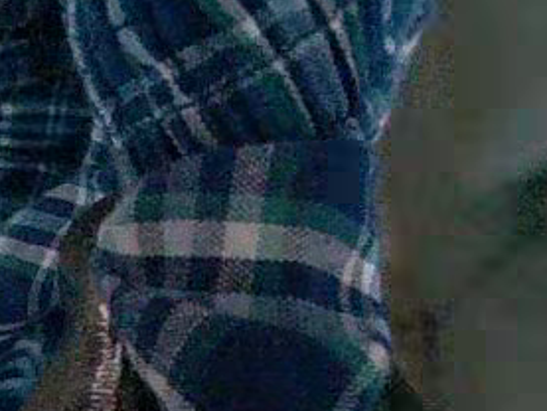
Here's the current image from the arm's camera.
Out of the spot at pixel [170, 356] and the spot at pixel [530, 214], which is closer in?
the spot at pixel [170, 356]

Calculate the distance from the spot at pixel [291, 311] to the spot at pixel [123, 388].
1.4 cm

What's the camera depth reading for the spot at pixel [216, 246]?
6.6 cm

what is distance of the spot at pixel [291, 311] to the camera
6.3 cm

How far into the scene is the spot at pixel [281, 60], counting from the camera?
7.2 cm

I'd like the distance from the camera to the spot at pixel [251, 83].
7.3 cm

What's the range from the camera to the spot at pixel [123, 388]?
5.9 cm

